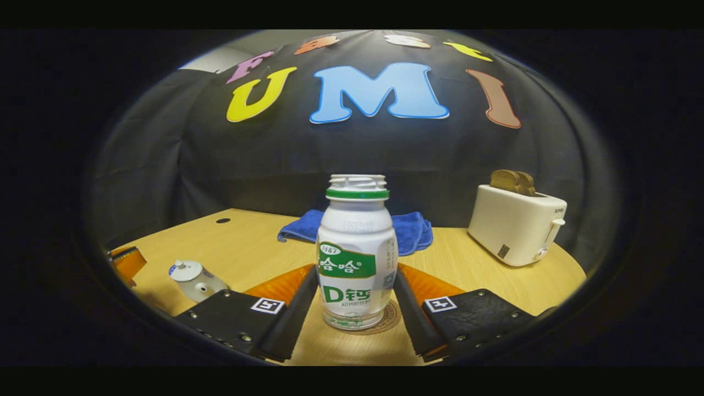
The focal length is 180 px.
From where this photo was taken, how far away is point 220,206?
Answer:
about 0.630 meters
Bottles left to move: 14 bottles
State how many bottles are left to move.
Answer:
14 bottles.
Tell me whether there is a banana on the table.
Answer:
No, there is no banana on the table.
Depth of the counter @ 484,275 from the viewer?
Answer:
about 0.209 meters
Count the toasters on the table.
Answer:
One toaster.
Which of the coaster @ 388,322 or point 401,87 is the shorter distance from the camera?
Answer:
the coaster @ 388,322
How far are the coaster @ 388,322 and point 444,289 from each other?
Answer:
about 0.101 meters
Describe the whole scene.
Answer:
A white bottle with green markings stands between the gripper's fingers on a light wooden table. Behind it are a blue cloth and a white toaster holding bread, with a small white object off to the left. Colourful letters hang on a dark curtain in the background.
